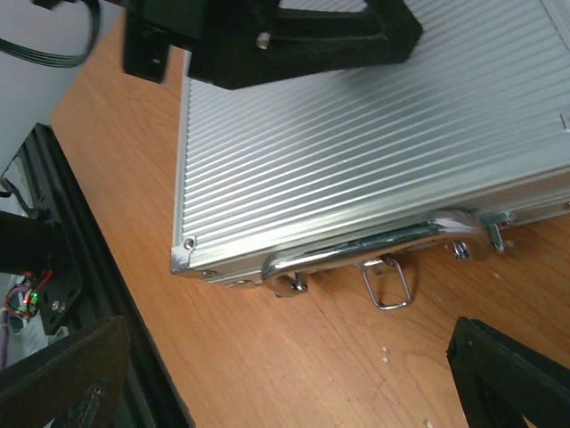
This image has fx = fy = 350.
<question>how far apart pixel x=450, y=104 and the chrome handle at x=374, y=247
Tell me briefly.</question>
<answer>A straight line from pixel x=450, y=104 to the chrome handle at x=374, y=247 would be 6.7 cm long.</answer>
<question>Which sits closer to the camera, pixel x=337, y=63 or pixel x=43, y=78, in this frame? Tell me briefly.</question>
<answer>Looking at pixel x=337, y=63 and pixel x=43, y=78, what sits nearer the lens is pixel x=337, y=63.</answer>
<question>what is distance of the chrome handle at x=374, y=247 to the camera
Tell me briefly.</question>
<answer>The chrome handle at x=374, y=247 sits 14.6 cm from the camera.</answer>
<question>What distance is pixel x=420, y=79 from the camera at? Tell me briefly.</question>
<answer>Seen from the camera, pixel x=420, y=79 lies at a depth of 15.5 cm.</answer>
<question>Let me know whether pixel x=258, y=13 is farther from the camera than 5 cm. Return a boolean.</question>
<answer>true</answer>
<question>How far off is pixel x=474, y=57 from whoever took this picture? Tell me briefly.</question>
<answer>The distance from the camera to pixel x=474, y=57 is 14.5 cm.</answer>
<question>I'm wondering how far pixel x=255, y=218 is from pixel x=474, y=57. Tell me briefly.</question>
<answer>Straight-line distance, pixel x=474, y=57 to pixel x=255, y=218: 12.0 cm.</answer>
